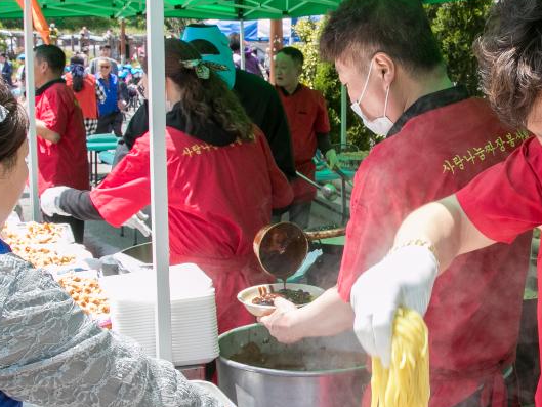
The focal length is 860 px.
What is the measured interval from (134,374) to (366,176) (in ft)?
3.39

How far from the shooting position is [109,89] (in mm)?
20091

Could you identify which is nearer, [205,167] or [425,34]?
[425,34]

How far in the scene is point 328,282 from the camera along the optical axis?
452 centimetres

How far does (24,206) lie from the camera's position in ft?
30.6

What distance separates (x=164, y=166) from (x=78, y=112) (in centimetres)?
589

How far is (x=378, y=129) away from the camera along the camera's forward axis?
290 cm

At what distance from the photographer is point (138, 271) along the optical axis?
375cm

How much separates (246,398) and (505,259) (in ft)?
3.39

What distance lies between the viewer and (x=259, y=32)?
2309 cm

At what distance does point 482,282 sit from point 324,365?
2.93 feet

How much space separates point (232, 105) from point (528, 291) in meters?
4.00

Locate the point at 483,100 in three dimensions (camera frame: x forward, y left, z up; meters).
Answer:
(2.67, -0.67, 0.32)

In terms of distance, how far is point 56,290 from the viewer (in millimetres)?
1848

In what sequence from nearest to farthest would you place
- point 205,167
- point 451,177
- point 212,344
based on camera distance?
point 451,177 < point 212,344 < point 205,167

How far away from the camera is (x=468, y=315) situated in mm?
2629

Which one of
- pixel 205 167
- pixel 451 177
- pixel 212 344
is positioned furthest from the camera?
pixel 205 167

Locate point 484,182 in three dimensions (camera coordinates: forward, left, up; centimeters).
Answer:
(211, -53, 5)

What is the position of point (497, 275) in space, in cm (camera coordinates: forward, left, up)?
(271, -73, -23)

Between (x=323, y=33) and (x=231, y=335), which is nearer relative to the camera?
(x=323, y=33)

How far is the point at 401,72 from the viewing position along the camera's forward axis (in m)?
2.75

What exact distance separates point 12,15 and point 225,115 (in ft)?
40.7

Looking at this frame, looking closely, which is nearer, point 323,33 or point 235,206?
point 323,33
